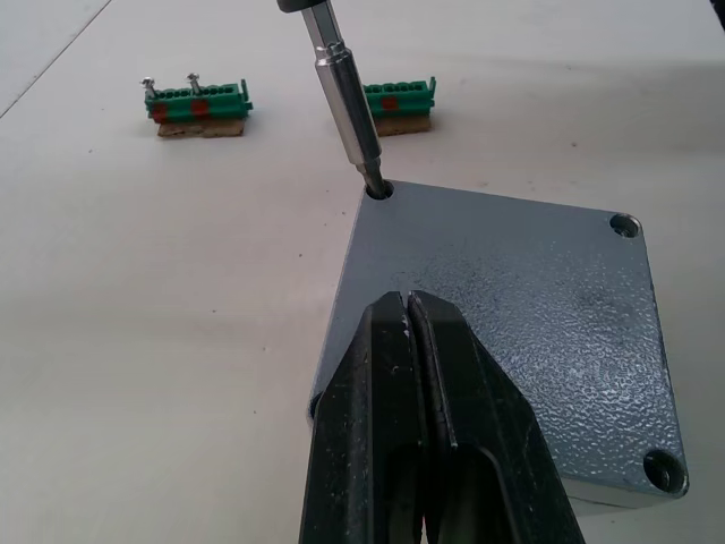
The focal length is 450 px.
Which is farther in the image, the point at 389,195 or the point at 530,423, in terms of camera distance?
the point at 389,195

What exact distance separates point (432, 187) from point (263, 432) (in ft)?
0.274

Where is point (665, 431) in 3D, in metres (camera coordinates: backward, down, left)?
(-0.091, 0.033, -0.063)

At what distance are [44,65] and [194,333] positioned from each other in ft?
0.649

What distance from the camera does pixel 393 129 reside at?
0.200m

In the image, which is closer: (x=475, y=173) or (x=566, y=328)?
(x=566, y=328)

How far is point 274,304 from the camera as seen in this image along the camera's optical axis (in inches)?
5.83

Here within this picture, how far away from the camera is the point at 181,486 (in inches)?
4.64

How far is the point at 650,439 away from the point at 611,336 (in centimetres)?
2.4

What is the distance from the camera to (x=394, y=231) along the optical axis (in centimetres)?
11.8

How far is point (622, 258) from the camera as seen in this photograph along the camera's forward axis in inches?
4.56

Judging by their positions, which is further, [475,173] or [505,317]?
[475,173]

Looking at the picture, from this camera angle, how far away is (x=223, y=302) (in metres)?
0.151

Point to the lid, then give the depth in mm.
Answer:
(510, 329), 104 mm

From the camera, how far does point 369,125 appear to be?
0.111 m

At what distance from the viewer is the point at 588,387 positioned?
3.83 inches

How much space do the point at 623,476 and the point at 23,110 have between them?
0.280 meters

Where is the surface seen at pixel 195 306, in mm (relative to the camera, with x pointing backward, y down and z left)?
(-150, 12, 57)
